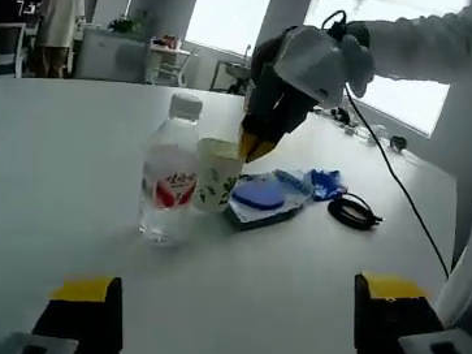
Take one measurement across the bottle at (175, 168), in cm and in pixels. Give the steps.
Actual span ≈ 5.6 cm
Endpoints: (143, 165), (196, 171)
Span in pixels = √((196 − 143)² + (171 − 165)²) = 53 px
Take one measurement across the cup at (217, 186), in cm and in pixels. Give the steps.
Actual span ≈ 9.0 cm
Endpoints: (215, 211), (221, 141)
Span in pixels = √((221 − 215)² + (211 − 141)²) = 70 px
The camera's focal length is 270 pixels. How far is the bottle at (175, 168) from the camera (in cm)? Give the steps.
Depth = focal length × actual span / span in pixels = 270 × 5.6 / 53 = 28.5 cm
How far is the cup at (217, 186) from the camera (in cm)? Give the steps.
Depth = focal length × actual span / span in pixels = 270 × 9.0 / 70 = 34.7 cm
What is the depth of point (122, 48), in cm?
145.1
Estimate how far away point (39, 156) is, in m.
0.37
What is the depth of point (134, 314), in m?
0.21
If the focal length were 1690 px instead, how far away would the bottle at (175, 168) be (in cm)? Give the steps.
Depth = focal length × actual span / span in pixels = 1690 × 5.6 / 53 = 178.6 cm
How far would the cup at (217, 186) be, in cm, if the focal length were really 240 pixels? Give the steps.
Depth = focal length × actual span / span in pixels = 240 × 9.0 / 70 = 30.9 cm
